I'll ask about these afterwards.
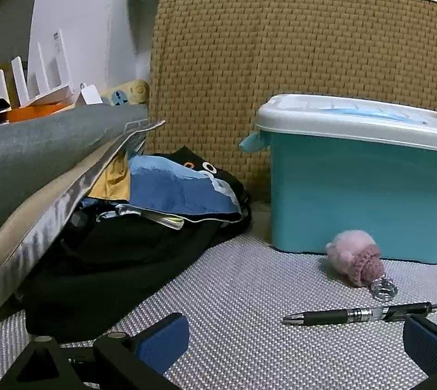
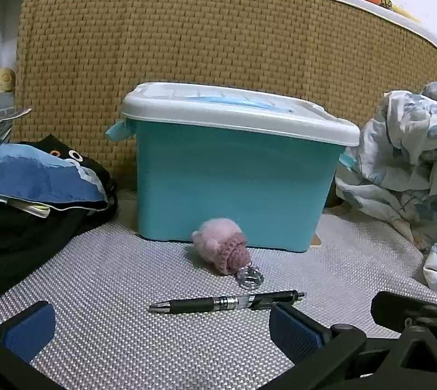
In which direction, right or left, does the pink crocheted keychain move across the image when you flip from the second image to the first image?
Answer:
Right
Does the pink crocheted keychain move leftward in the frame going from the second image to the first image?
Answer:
No
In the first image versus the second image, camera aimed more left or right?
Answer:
Left
